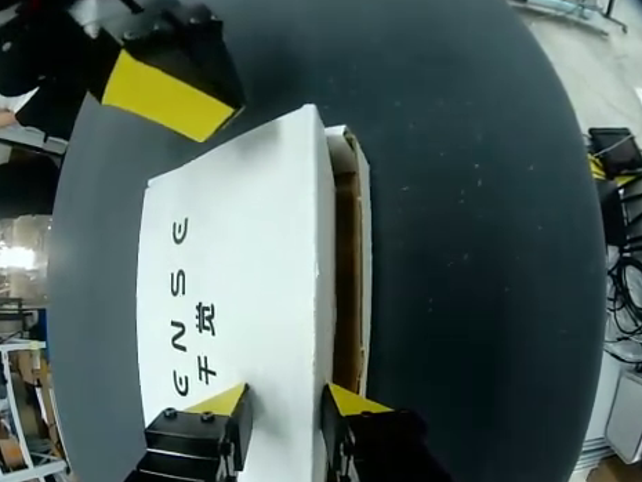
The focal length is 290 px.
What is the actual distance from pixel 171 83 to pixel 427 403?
176mm

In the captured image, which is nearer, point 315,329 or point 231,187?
point 315,329

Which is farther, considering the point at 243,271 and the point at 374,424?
the point at 243,271

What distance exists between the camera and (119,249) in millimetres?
250

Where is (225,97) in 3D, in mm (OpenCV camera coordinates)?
(-29, -47, 82)

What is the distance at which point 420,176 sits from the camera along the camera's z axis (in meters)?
0.15

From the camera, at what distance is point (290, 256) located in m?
0.11

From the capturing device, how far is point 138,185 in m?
0.25

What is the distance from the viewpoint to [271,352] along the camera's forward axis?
0.351ft

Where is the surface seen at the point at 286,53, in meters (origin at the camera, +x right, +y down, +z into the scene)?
(-0.023, -0.160, 0.207)

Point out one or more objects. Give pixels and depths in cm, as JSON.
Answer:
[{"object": "white lid", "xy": [239, 260], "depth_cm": 12.1}]

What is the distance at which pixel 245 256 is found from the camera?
12.0 centimetres

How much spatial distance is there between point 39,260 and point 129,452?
3.30 meters

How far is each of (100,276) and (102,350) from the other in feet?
0.28

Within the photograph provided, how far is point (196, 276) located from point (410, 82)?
174mm

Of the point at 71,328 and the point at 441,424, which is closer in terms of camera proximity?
the point at 441,424

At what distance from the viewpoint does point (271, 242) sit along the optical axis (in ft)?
0.38

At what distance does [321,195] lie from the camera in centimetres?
11.3
